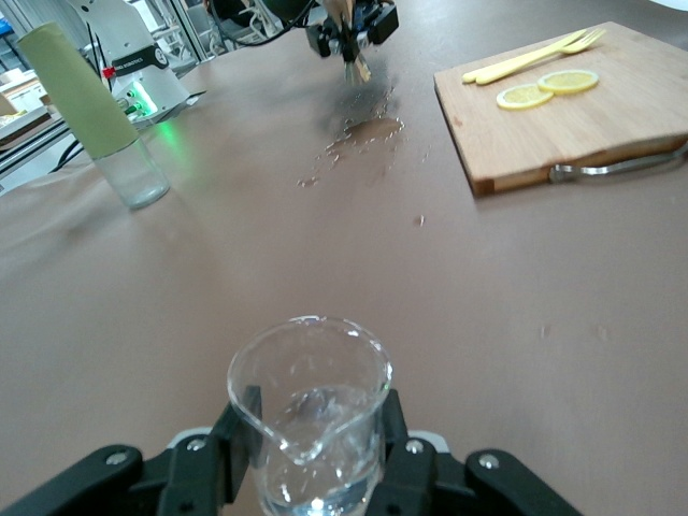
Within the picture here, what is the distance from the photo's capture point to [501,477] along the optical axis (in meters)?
0.101

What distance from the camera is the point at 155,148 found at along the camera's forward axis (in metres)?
0.838

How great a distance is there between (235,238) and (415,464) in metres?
0.365

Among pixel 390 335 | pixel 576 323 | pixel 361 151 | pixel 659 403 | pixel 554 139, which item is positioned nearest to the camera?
pixel 659 403

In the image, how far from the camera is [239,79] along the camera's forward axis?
44.87 inches

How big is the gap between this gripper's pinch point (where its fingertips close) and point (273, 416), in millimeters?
19

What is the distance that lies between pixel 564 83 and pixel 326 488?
455 mm

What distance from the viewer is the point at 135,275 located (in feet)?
1.455

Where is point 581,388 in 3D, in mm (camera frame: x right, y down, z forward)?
(117, 64, 206)

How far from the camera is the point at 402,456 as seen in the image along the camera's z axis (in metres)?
0.112

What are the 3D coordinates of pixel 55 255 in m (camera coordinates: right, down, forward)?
(-0.394, -0.006, 0.558)

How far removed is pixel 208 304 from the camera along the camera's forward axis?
0.360 metres

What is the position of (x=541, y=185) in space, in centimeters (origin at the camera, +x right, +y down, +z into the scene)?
(16.2, -6.2, 34.5)

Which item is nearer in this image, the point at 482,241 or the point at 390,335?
the point at 390,335

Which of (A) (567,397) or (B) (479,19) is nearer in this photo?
(A) (567,397)

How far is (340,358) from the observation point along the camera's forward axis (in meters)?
0.190

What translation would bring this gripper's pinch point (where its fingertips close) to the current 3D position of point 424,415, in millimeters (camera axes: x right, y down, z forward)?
(52, 23, 57)

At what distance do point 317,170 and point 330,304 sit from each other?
9.58 inches

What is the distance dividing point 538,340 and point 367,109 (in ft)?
1.574

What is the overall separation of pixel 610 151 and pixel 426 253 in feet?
0.558

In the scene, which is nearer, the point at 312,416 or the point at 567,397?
the point at 312,416

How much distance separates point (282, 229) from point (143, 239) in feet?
0.671

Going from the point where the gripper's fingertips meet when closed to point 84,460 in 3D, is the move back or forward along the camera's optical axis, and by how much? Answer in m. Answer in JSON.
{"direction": "back", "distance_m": 0.057}

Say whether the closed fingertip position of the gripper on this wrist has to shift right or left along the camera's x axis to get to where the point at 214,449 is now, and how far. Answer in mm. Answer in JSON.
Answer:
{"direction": "left", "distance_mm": 26}

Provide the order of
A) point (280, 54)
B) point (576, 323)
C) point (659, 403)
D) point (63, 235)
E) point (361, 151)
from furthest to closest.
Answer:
point (280, 54)
point (63, 235)
point (361, 151)
point (576, 323)
point (659, 403)

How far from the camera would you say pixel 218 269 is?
401 millimetres

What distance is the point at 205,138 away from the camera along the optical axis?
77.8 centimetres
